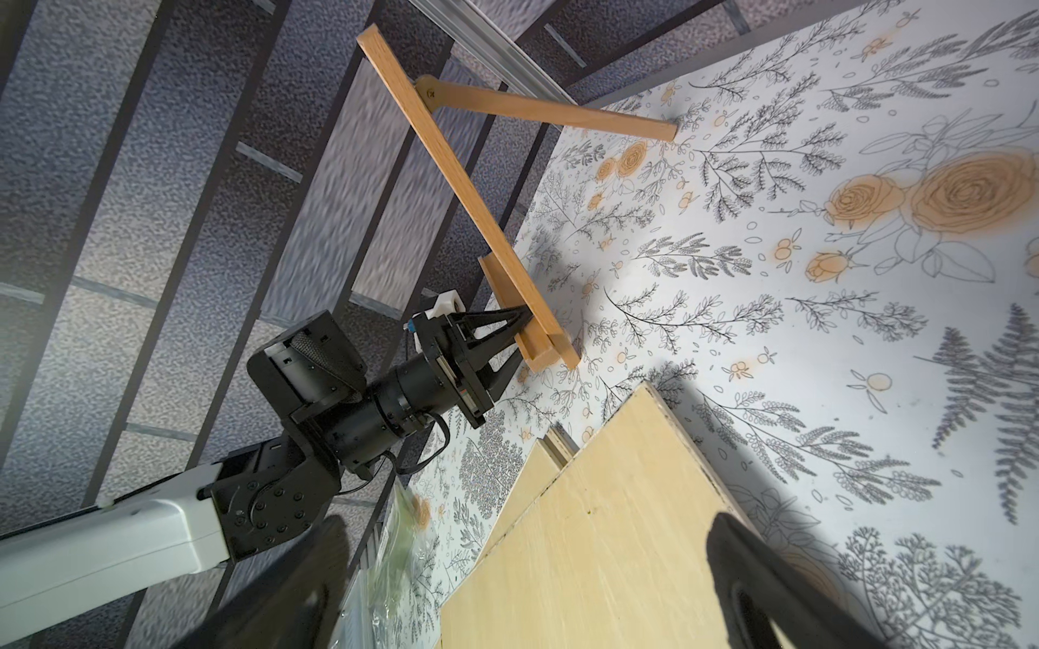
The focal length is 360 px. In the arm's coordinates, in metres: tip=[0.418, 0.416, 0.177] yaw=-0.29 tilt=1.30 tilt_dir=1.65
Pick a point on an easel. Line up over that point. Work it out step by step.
Easel: pixel (546, 345)
Where the gripper would land: (792, 579)
Offset right in the image ≈ -0.122 m
Offset up in the image ≈ 0.175 m
Image right, in the arm's axes = (cos(yaw), sin(yaw)) = (cos(-0.29), sin(-0.29)) = (0.958, -0.286)
Image up, in the arm's axes = (-sin(yaw), cos(yaw)) = (0.286, 0.958)
Move = offset right × image right + offset up × image up = -0.122 × (0.958, -0.286) + 0.175 × (0.286, 0.958) = (-0.067, 0.203) m
Goal = tip + move = (0.418, 0.416) + (-0.067, 0.203) = (0.351, 0.619) m
Length of the move = √((-0.067)² + 0.203²) = 0.214 m
Lined up to begin with (within 0.02 m)? 0.214 ≥ 0.02, so no
